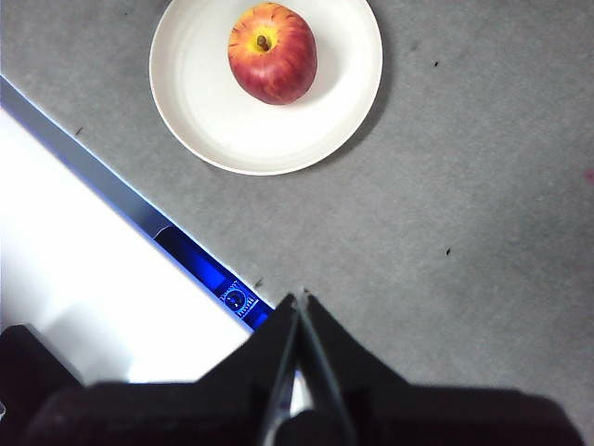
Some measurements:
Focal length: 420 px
how far is pixel column 502, row 215 from the plate at column 326, row 111 in real life
No need to be exact. roughly 17 cm
Let me know the depth of pixel column 276, row 254. No need to be exact. roughly 36 cm
So how far away from us is pixel column 502, row 215 in this picture? No need to be exact. roughly 35 cm
If I'm looking through this camera, how far away is the plate at column 326, row 111? No need to be exact. roughly 37 cm
How far is pixel column 406, row 357 from me, looking through this camera? No need to be exact. roughly 34 cm
how far away is pixel column 20, row 197 from the camera in this shot
No need to be exact. roughly 37 cm
